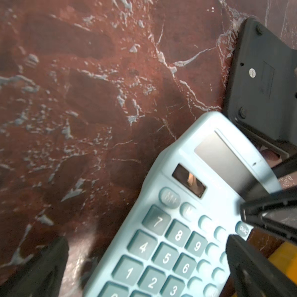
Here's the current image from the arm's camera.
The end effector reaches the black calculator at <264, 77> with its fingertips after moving 0.129m right, 0.070m up and 0.132m forward.
